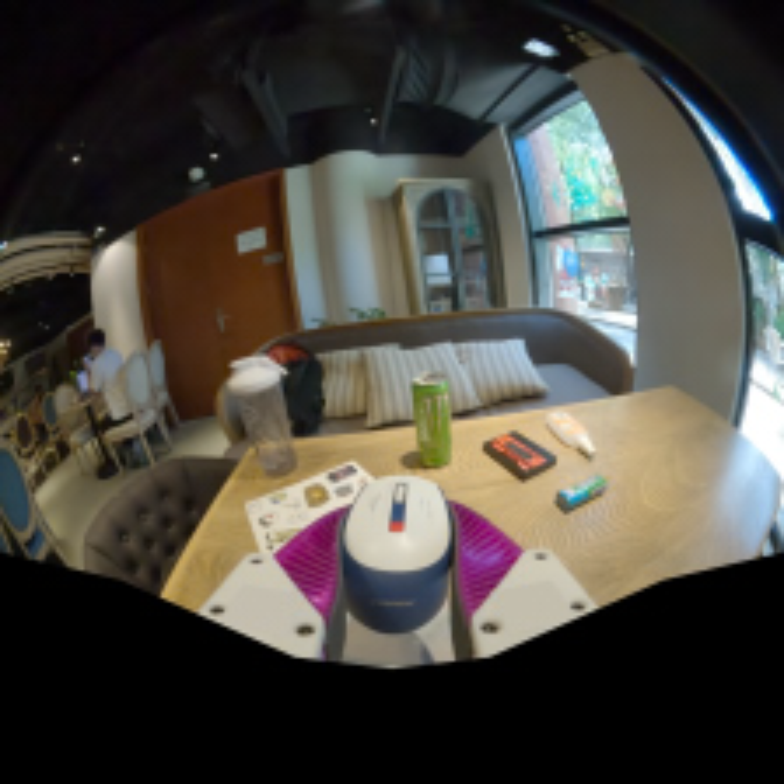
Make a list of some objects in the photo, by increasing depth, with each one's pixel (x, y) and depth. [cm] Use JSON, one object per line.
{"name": "blue and green battery", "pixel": [593, 488], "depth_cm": 35.2}
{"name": "white sticker sheet", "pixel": [274, 519], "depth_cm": 41.6}
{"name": "green can", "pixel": [428, 390], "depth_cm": 45.8}
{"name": "black and red cassette", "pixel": [516, 453], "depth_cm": 48.0}
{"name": "white plastic bottle", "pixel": [561, 425], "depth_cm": 52.9}
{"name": "striped pillow", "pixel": [498, 369], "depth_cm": 127.2}
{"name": "striped pillow", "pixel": [390, 376], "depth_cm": 130.1}
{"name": "brown sofa", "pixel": [579, 362], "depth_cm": 132.6}
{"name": "striped pillow", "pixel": [344, 386], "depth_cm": 137.4}
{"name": "black backpack", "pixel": [302, 379], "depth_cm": 137.8}
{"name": "glass door cabinet", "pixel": [449, 239], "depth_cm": 242.0}

